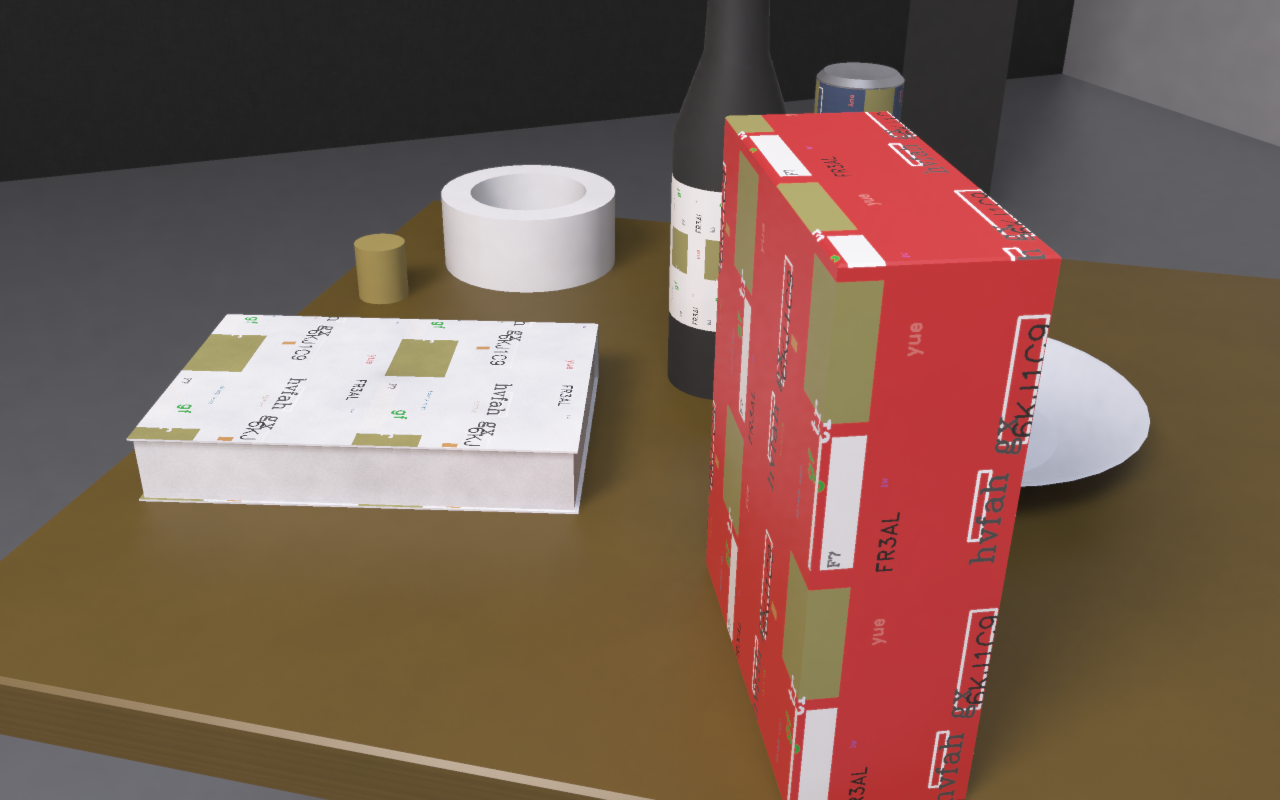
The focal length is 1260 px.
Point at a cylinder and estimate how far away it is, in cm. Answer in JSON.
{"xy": [381, 268], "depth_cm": 76.9}
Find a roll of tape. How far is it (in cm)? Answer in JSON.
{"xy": [529, 236], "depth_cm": 78.1}
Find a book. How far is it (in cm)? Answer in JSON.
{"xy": [377, 415], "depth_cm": 58.4}
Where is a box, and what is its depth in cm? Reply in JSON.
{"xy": [867, 445], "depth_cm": 34.8}
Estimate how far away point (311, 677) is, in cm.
47.1
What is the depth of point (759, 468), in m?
0.425
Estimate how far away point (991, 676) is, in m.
0.476
